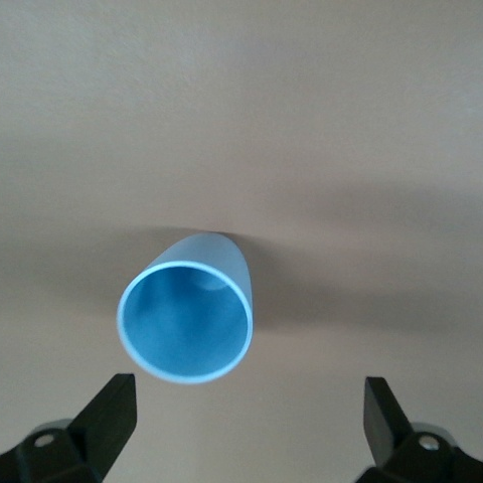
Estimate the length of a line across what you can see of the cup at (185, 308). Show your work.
Actual span ≈ 7.8 cm
Opposite edges: (117, 312), (252, 306)
Apparent span = √((252 − 117)² + (312 − 306)²) = 135 px
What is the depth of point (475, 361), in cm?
35.9
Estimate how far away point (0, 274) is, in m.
0.323
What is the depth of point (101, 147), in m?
0.295
